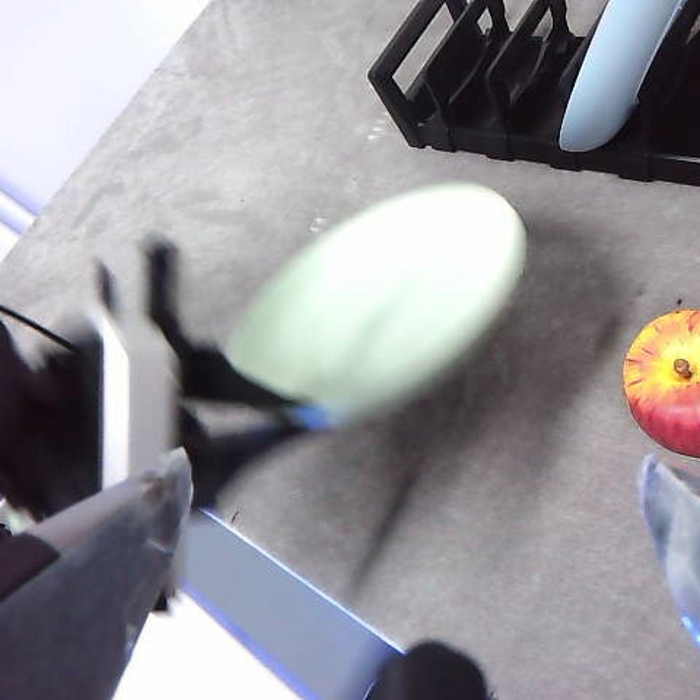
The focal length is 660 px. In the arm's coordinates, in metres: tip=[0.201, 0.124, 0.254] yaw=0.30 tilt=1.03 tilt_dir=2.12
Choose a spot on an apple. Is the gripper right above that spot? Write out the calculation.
Apple: pixel (699, 384)
Going straight down, the gripper lands at: (609, 674)
Error right in the image ≈ 0.069 m
Error up in the image ≈ 0.108 m
Image right, in the arm's axes = (cos(yaw), sin(yaw)) = (cos(0.30), sin(0.30)) = (0.955, 0.296)
Image up, in the arm's axes = (-sin(yaw), cos(yaw)) = (-0.296, 0.955)
Move = error right × image right + error up × image up = 0.069 × (0.955, 0.296) + 0.108 × (-0.296, 0.955) = (0.034, 0.124) m
Target = tip + move = (0.201, 0.124) + (0.034, 0.124) = (0.235, 0.248) m
Distance to move = √(0.034² + 0.124²) = 0.129 m
Lined up (within 0.02 m)? 0.129 ≥ 0.02, so no
